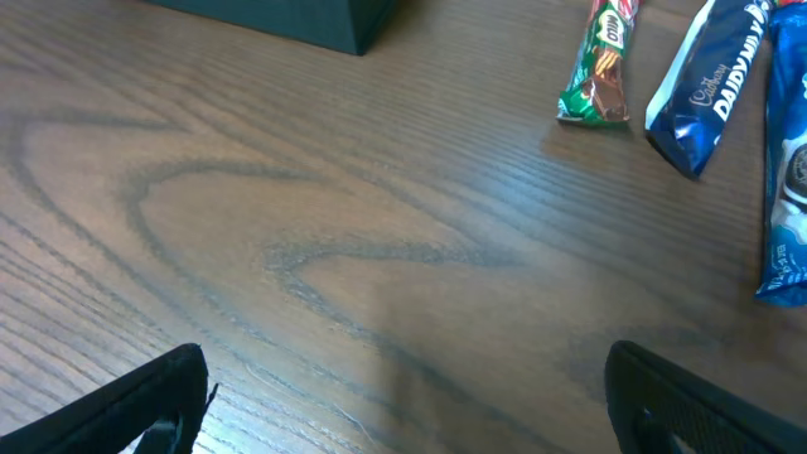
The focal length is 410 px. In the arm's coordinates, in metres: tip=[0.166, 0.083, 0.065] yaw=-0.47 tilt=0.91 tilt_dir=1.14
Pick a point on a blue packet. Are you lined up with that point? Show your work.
Blue packet: at (690, 106)
Where the gripper would land if lowered vertically: (409, 401)
Gap right in the picture ≈ 0.132 m
Gap up in the picture ≈ 0.123 m
Picture right, in the arm's axes = (cos(yaw), sin(yaw)) = (cos(-0.47), sin(-0.47)) = (0.892, -0.453)
Picture up, in the arm's axes = (-sin(yaw), cos(yaw)) = (0.453, 0.892)
Move = gap right · picture right + gap up · picture up = 0.132 · (0.892, -0.453) + 0.123 · (0.453, 0.892) = (0.173, 0.050) m
Target = tip + move = (0.166, 0.083) + (0.173, 0.050) = (0.339, 0.133) m
Length of the move = √(0.173² + 0.050²) = 0.180 m
Lined up (within 0.02 m)? 0.180 ≥ 0.02, so no
